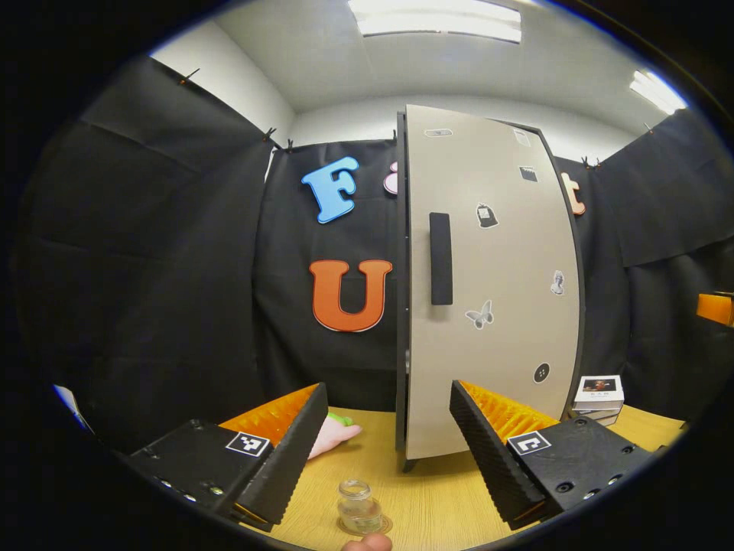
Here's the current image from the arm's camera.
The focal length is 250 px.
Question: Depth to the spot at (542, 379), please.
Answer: approximately 36.5 cm

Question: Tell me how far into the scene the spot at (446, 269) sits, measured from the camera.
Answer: approximately 39.2 cm

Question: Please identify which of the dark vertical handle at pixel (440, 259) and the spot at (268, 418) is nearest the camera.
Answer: the spot at (268, 418)

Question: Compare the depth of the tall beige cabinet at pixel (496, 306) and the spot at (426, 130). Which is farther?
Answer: the spot at (426, 130)

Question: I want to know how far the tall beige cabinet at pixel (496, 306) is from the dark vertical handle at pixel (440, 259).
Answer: approximately 14.5 cm

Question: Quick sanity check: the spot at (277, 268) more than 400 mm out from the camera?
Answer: yes

